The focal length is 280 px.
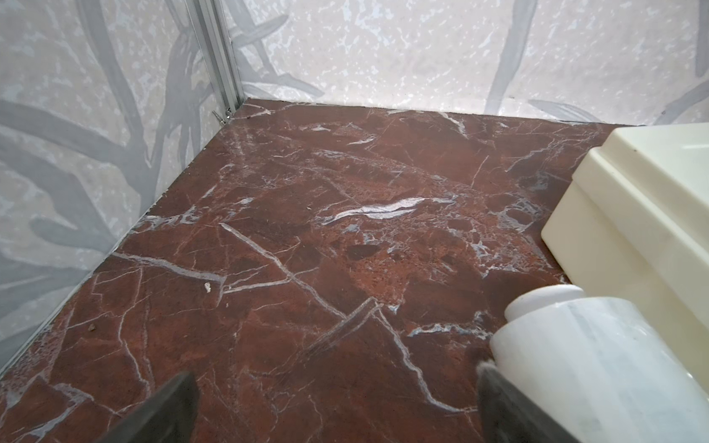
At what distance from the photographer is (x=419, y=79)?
1.322ft

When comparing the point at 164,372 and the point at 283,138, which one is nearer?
the point at 164,372

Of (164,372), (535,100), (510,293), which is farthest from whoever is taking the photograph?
(535,100)

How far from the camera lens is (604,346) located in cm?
12.0

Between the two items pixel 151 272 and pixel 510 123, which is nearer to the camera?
pixel 151 272

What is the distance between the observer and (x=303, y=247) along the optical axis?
0.757 ft

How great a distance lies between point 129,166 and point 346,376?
312 mm

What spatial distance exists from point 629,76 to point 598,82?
29mm

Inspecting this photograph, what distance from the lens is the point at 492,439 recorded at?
0.290 ft

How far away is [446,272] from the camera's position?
0.717 ft

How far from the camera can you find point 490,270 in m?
0.220

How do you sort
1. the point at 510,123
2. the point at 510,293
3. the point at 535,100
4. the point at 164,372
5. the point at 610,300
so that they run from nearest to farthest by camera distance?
the point at 610,300
the point at 164,372
the point at 510,293
the point at 510,123
the point at 535,100

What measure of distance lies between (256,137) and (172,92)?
122mm

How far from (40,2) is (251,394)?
32.3 cm

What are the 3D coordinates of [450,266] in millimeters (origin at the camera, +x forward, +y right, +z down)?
(223, 73, 33)

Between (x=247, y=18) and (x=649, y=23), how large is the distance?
0.472m

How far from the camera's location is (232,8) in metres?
0.373

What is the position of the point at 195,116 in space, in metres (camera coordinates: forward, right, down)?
(0.387, -0.226, -0.139)

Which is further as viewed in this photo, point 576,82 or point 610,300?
point 576,82

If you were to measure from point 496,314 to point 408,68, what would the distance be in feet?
1.060

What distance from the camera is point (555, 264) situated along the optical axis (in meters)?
0.226

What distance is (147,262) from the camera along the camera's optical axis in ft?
0.715

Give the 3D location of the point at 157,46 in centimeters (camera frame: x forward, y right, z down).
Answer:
(31.6, -23.0, -19.0)
